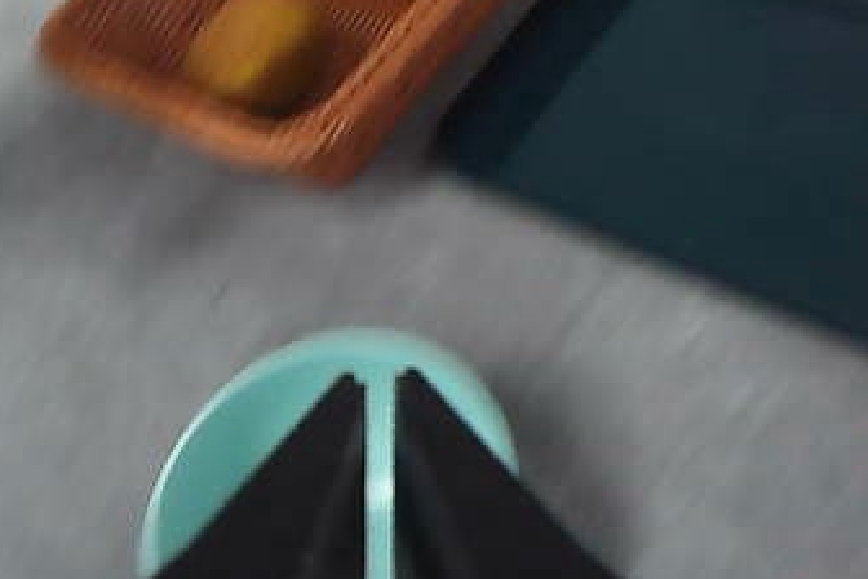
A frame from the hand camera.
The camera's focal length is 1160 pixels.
The estimated depth of the dark flat tray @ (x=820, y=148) from the camera is 45.3 centimeters.
Laterally, the golden fruit lies away from the gripper tips by 5.3 centimeters to the left.
To be level with the golden fruit, the gripper must still advance 39.3 centimeters.
